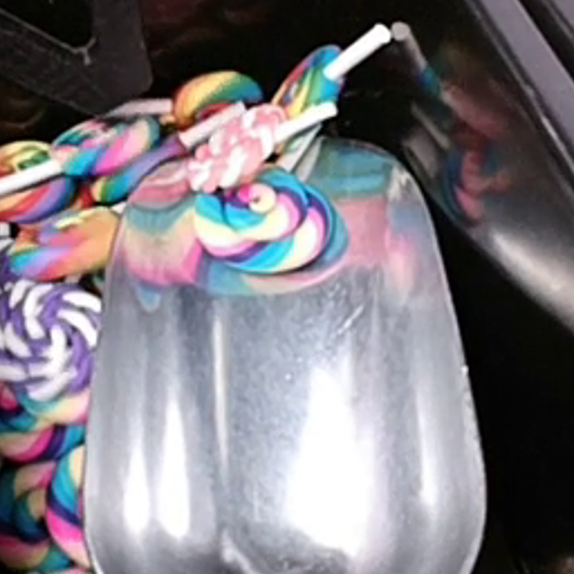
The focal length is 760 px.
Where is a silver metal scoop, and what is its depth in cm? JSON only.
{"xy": [283, 480], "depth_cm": 10.6}
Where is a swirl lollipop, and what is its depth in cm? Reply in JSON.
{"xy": [39, 323], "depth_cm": 13.5}
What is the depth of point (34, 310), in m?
0.14
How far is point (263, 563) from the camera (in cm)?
10.0
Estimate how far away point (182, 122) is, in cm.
15.2
